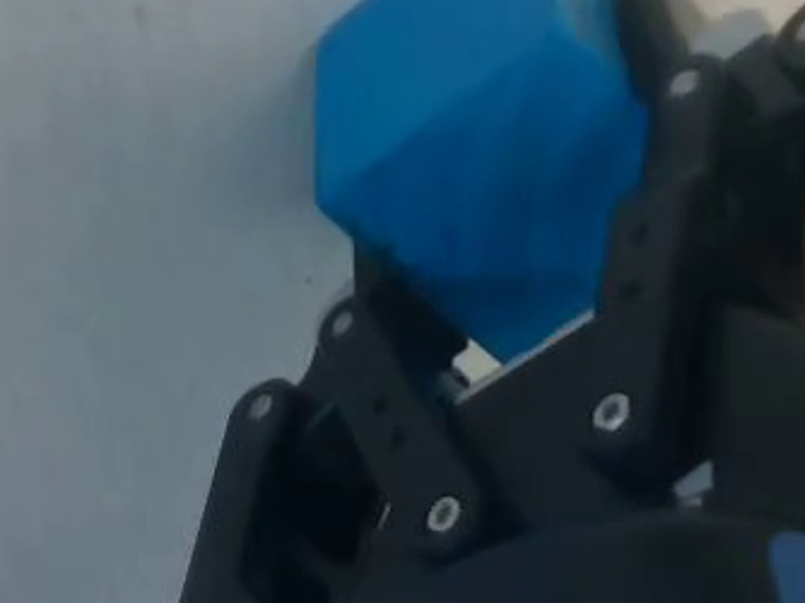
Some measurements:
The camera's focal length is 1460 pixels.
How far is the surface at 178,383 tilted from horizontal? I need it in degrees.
0

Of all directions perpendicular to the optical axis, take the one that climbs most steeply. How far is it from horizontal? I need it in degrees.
41

